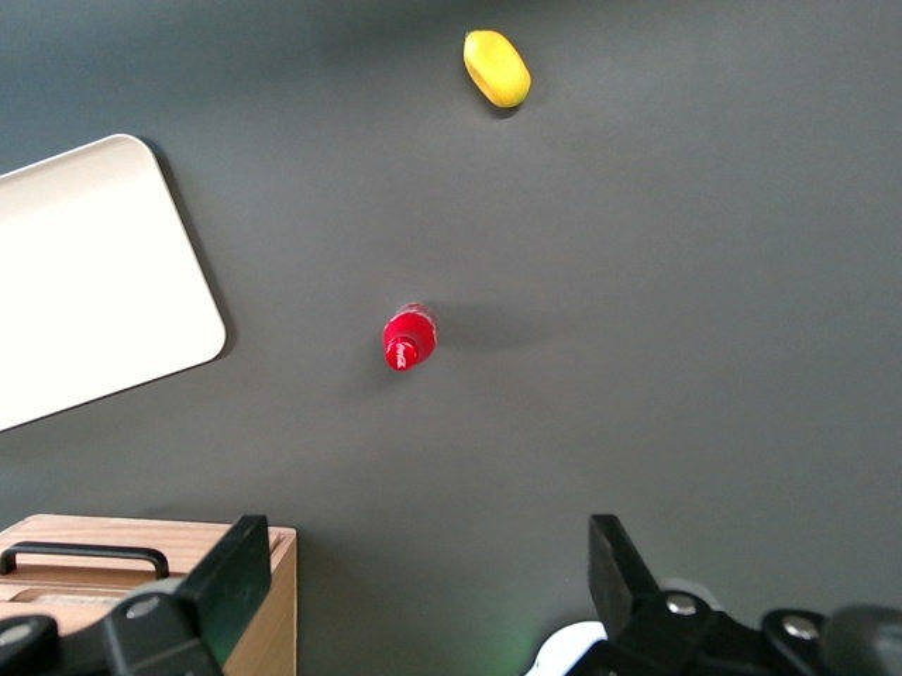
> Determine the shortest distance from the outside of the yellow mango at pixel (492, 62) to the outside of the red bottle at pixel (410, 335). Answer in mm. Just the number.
227
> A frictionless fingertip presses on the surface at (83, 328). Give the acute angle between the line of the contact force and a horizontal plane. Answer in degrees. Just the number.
90
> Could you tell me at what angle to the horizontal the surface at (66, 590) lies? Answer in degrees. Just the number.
78
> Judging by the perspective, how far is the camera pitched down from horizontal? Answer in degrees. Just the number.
80
